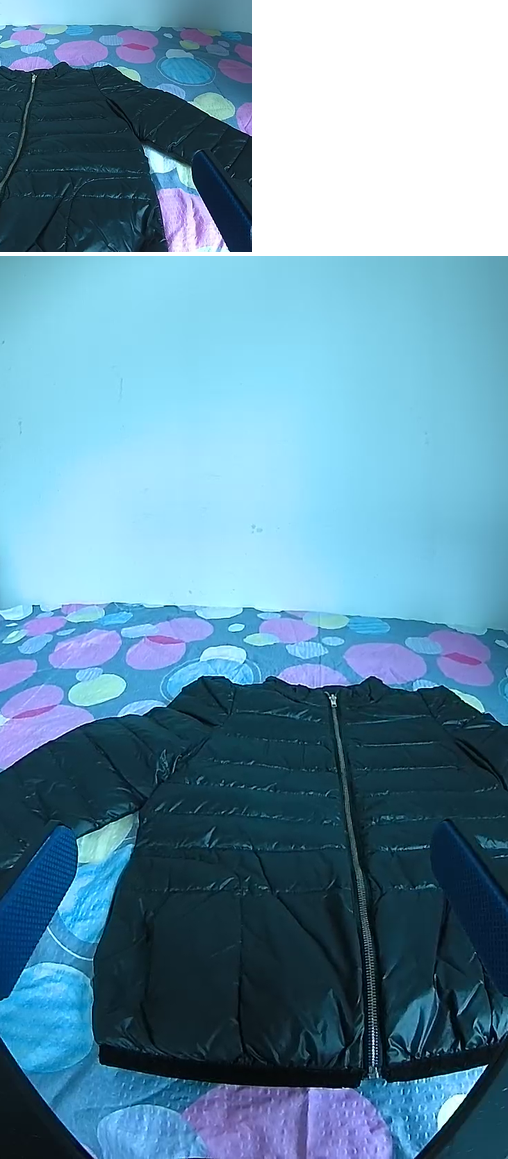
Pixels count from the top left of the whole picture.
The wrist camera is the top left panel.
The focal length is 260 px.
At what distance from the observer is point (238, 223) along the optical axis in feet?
0.263

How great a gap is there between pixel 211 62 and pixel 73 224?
623 millimetres

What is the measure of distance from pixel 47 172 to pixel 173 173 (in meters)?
0.198

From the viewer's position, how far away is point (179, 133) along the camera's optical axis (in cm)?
46.0

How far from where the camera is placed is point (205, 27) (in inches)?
37.66

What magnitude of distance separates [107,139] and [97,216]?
0.507 ft

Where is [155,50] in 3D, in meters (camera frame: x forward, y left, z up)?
(0.771, -0.092, 0.225)

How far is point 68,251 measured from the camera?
0.264m

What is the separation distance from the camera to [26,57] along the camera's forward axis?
68.1cm

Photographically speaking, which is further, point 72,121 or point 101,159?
point 72,121

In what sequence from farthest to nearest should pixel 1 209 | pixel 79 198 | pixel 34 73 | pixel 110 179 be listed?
pixel 34 73
pixel 110 179
pixel 79 198
pixel 1 209

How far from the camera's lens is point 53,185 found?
1.118 ft

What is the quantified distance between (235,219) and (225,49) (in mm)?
844

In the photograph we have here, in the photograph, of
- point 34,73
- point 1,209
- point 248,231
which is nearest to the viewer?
point 248,231

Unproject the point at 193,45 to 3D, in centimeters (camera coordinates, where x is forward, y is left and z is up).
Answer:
(82.1, -23.0, 25.7)

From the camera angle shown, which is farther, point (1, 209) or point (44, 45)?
point (44, 45)

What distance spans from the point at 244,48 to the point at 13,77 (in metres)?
0.768

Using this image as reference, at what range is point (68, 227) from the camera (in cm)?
29.0

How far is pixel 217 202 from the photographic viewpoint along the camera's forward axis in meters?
0.097

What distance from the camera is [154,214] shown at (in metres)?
0.330

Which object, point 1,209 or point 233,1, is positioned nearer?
point 1,209

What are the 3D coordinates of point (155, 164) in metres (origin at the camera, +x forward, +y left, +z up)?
(0.436, -0.050, -0.064)

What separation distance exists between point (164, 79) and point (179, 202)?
363mm
